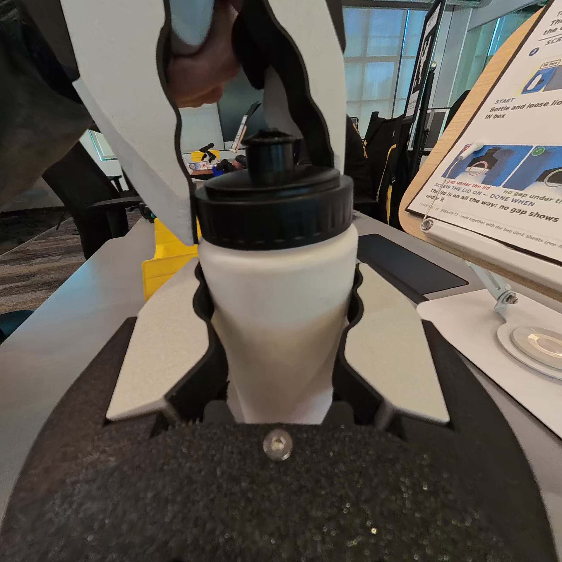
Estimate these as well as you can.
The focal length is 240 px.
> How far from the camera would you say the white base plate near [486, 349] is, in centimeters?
26.3
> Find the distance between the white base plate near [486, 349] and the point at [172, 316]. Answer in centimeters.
32.8
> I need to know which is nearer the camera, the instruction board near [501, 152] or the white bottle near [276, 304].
white bottle
